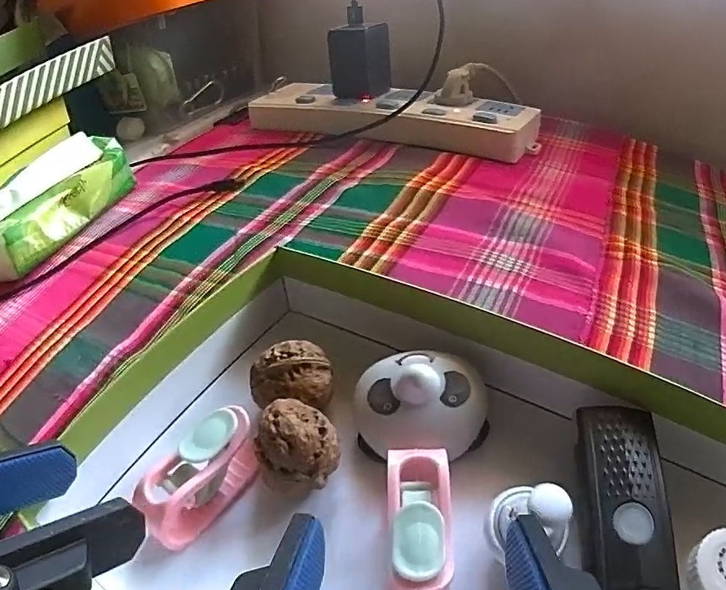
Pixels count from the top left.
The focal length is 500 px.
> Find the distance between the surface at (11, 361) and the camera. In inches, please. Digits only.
9.2
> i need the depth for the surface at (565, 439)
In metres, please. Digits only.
0.160
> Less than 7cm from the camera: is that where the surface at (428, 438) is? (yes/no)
No
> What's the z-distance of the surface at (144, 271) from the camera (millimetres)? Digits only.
277
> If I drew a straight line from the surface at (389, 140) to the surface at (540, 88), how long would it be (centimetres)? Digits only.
18.6
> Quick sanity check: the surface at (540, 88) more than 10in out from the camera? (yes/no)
Yes
